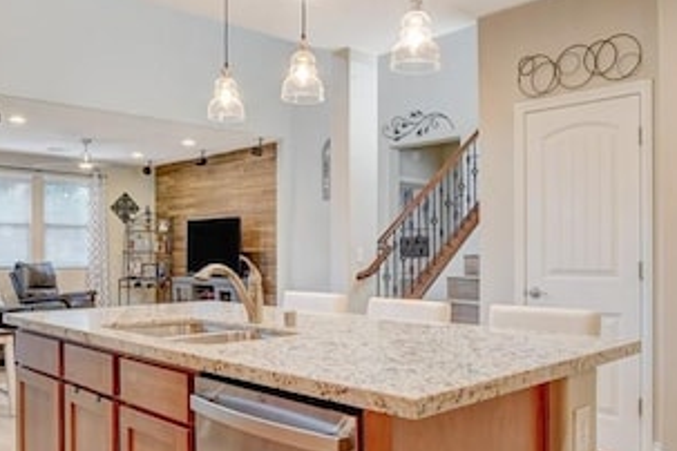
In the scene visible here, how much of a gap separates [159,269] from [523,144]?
26.1 ft

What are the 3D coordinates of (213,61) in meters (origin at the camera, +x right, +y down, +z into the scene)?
(-1.42, -1.86, 7.88)

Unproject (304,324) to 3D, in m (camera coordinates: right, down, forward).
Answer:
(-0.12, 0.37, 2.53)

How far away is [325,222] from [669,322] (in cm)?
556

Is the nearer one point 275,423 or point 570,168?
point 275,423

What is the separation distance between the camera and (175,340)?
210cm

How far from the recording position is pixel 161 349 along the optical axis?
1.87 metres

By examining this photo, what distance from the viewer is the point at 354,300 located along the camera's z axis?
18.2 feet

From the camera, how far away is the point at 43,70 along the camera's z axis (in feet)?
21.5

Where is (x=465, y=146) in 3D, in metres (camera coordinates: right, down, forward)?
(1.13, -0.69, 6.05)

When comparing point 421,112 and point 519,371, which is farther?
point 421,112

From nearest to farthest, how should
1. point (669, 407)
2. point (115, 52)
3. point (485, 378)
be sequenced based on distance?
point (485, 378) → point (669, 407) → point (115, 52)

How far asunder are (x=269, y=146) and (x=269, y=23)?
4350 millimetres

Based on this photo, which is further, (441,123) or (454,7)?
(441,123)

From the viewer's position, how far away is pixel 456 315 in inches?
227

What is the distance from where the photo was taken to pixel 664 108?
340cm

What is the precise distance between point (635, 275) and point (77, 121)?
6047 millimetres

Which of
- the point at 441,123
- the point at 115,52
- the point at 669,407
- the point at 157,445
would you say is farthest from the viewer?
the point at 441,123

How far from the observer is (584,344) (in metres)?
1.92

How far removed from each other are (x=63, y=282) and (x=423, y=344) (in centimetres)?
956

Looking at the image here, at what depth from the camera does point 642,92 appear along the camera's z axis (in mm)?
3625

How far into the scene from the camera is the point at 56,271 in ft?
34.0

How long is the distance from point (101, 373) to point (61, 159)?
9127 mm
